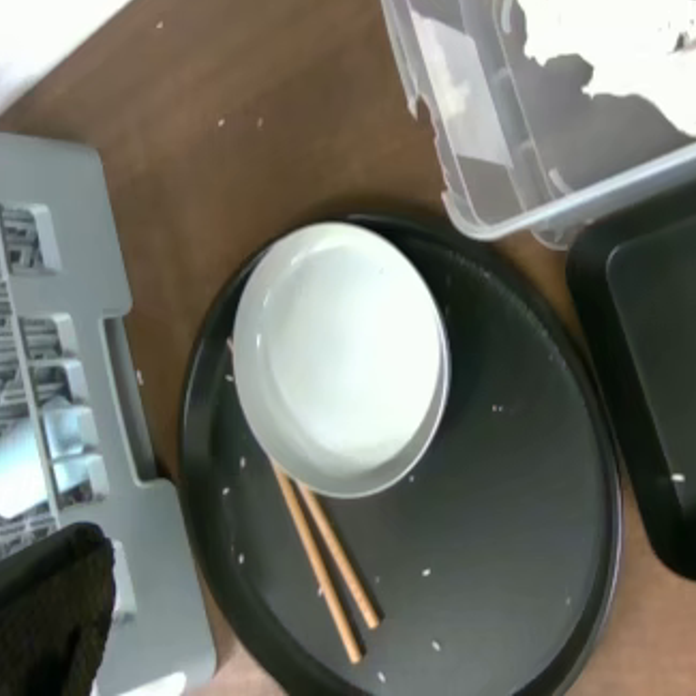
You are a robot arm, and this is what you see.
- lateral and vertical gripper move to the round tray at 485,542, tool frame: right 2.7 cm, then down 24.6 cm
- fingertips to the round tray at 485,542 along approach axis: 26.7 cm
